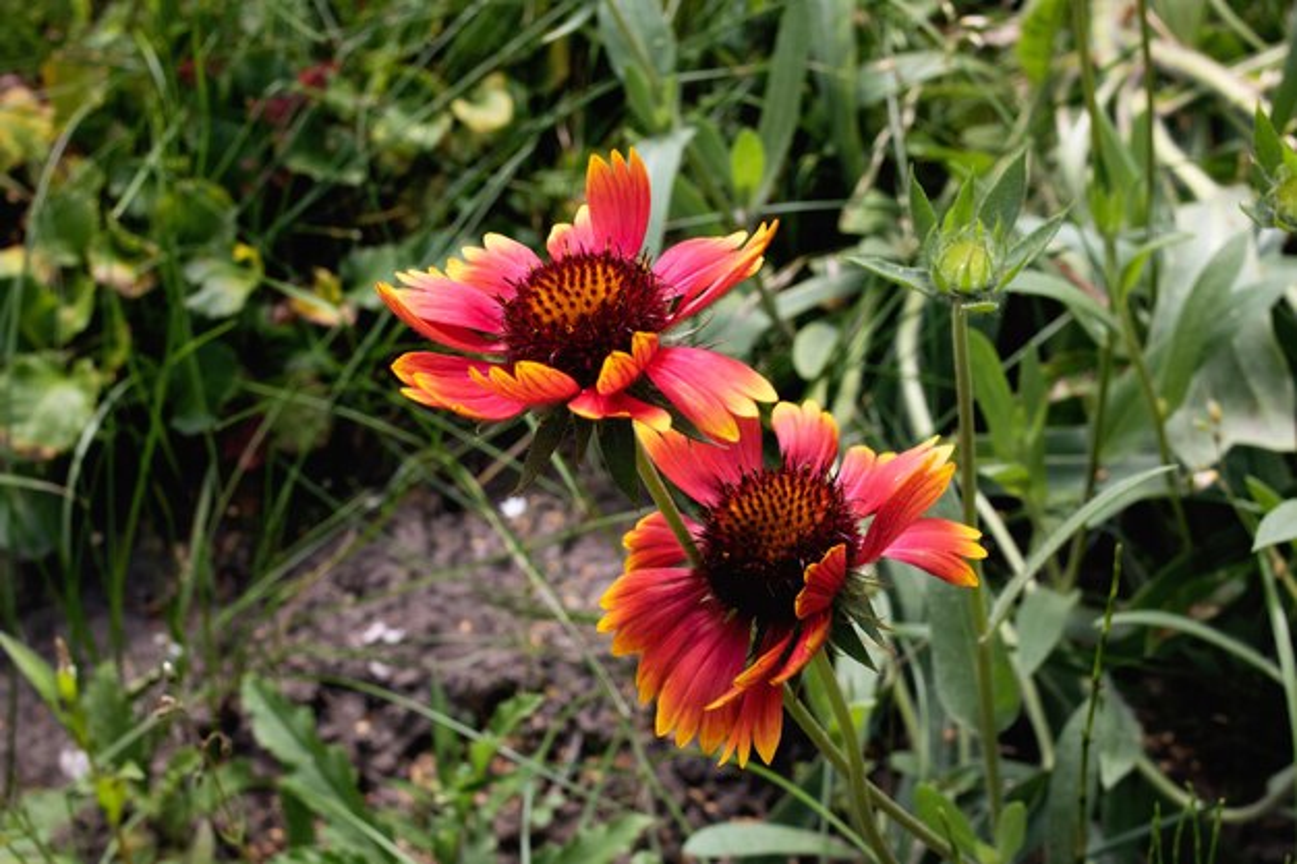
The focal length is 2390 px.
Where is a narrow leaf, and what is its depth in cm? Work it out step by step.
Position in the image: (1063, 533)
Opposite edges: (989, 624), (1171, 467)
Apparent size = sqrt((1171 - 989)^2 + (624 - 467)^2) = 240 px
Actual size ≈ 4.6 cm
Depth = focal length * actual size / apparent size = 2390 * 4.6 / 240 = 45.8 cm
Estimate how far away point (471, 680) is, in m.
0.675
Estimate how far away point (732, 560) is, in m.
0.433
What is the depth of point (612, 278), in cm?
43.1
